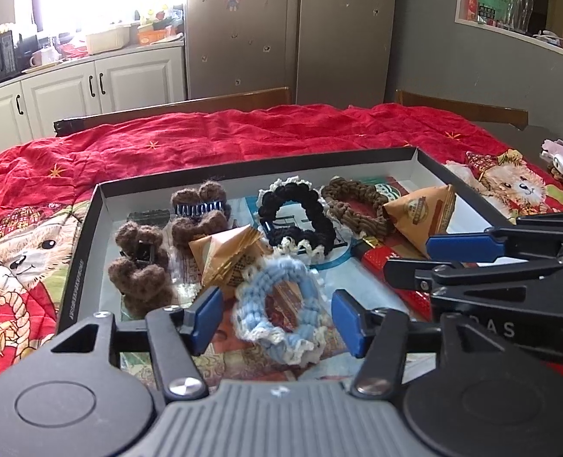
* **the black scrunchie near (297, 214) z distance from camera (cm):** 26
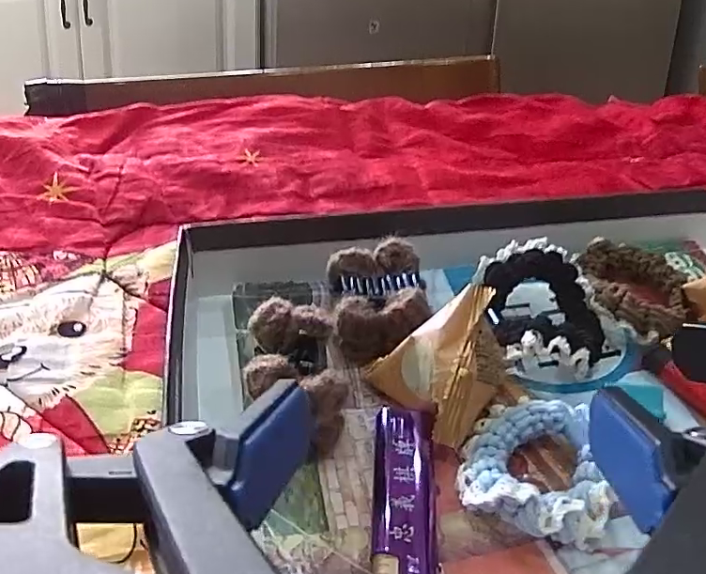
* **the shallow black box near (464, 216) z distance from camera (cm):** 35
